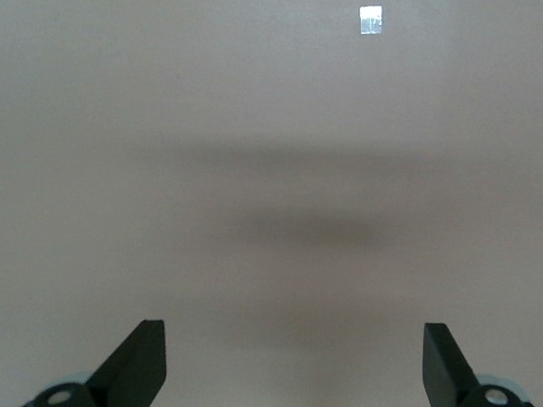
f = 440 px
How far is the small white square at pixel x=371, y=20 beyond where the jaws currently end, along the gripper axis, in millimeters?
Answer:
Roughly 360 millimeters ahead of the tips.
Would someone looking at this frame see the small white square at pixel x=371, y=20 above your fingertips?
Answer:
Yes.
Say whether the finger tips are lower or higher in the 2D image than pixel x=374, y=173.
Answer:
The finger tips are lower in the 2D image.
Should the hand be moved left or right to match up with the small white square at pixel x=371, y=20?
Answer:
It's right for the small white square at pixel x=371, y=20.
